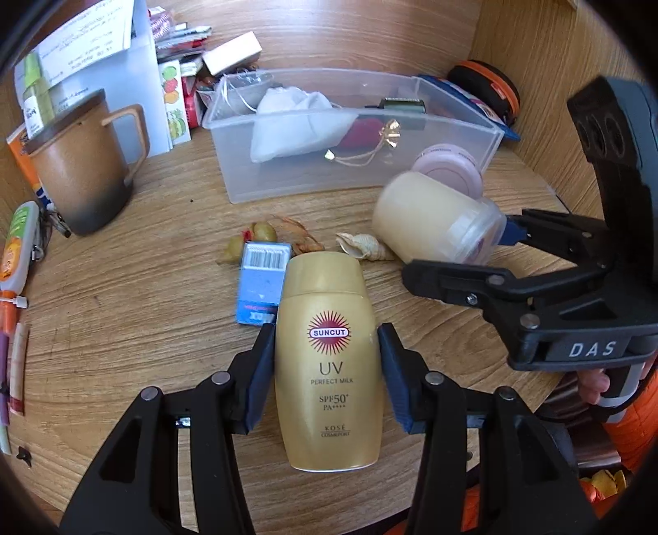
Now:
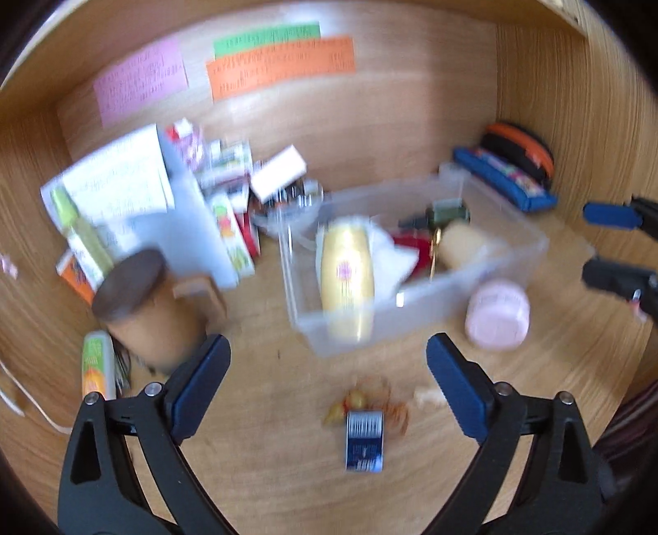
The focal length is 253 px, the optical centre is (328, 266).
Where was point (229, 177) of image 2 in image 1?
[186, 47]
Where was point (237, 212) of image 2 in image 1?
[184, 76]
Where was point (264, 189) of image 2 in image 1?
[216, 65]
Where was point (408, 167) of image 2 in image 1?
hidden
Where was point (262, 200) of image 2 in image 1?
[212, 74]
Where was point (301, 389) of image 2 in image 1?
[205, 231]
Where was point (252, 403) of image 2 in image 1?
[150, 249]
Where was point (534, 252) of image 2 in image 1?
[487, 131]
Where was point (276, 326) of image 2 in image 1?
[196, 178]
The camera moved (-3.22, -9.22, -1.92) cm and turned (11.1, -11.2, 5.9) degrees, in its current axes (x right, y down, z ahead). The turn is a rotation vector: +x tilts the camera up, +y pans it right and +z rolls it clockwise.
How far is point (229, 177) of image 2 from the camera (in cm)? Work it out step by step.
Same point in image 1: (186, 47)
Lens distortion: too large to triangulate
Depth by eye ≈ 24.4 cm
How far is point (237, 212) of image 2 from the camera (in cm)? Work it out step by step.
Same point in image 1: (184, 76)
Lens distortion: too large to triangulate
Depth by eye ≈ 27.7 cm
